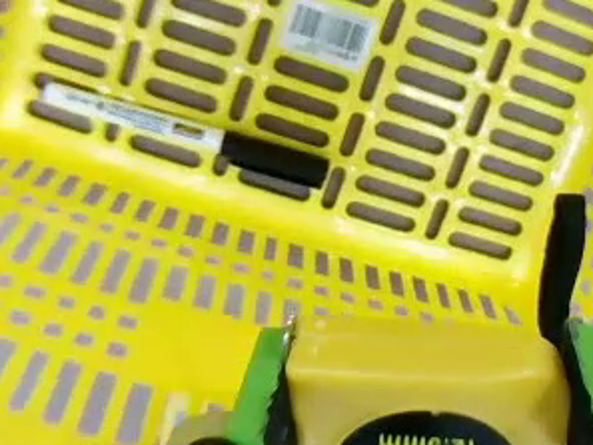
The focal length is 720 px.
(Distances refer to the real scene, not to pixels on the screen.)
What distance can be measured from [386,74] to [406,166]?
0.148ft

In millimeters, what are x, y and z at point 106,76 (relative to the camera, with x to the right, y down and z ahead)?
(-88, -65, 322)

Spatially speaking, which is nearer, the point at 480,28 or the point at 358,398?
the point at 358,398

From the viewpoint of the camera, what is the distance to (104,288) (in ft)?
0.864

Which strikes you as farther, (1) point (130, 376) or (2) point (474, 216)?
(2) point (474, 216)

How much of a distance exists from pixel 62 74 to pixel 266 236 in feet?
0.396

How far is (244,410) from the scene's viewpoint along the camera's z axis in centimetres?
12.0

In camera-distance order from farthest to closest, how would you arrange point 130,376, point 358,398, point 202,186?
point 202,186 → point 130,376 → point 358,398

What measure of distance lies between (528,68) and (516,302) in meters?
0.116

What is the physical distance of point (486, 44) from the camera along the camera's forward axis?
316mm

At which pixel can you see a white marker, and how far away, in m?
(134,122), 0.328 m

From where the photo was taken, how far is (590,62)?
319mm

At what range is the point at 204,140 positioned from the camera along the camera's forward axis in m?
0.329

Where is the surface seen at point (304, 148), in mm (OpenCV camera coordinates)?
(3, -34, 334)

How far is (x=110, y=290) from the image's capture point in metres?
0.264

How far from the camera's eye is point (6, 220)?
0.913 ft

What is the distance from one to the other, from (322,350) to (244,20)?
214 mm

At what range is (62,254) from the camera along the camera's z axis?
273mm
